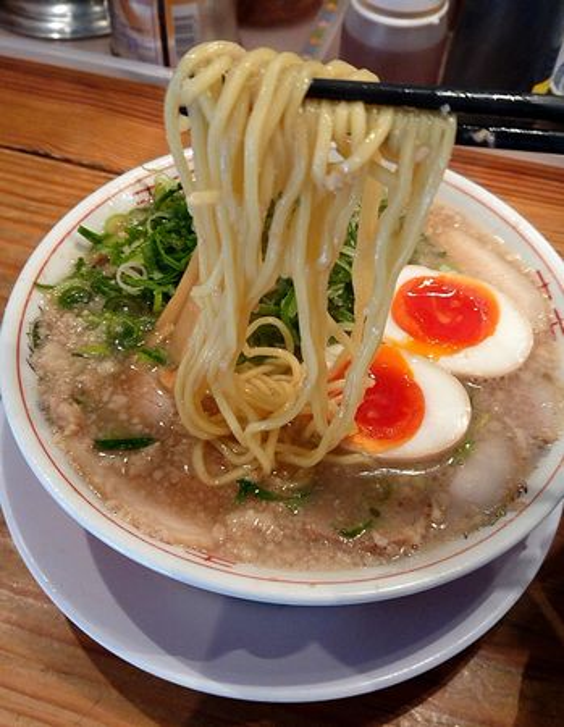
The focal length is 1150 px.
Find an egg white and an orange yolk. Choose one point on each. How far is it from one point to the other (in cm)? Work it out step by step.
Egg white: at (487, 349), depth ≈ 42.0 cm
Orange yolk: at (388, 404), depth ≈ 40.2 cm
Gap across the image ≈ 4.3 cm
Depth gap = 42.0 - 40.2 = 1.8 cm
Straight-line distance = √(gap across the image² + depth gap²) = √(4.3² + 1.8²) = 4.7 cm
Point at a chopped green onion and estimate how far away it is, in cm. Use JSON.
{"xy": [269, 495], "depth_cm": 38.1}
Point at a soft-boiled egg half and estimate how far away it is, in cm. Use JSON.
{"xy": [458, 323], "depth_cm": 42.7}
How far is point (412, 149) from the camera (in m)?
0.315
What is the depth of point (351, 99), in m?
0.313
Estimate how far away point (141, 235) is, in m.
0.440
